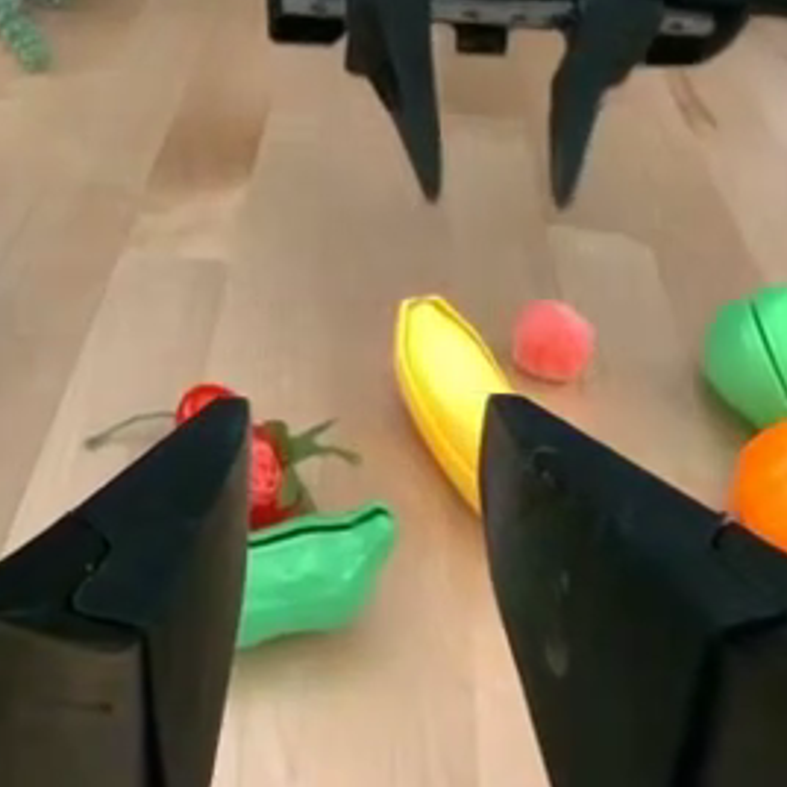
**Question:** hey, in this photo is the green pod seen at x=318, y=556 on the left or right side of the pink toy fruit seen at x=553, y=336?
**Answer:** left

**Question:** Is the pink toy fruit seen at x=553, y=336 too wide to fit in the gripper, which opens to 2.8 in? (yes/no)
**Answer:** no

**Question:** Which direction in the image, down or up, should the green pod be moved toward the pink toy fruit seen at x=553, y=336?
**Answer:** up

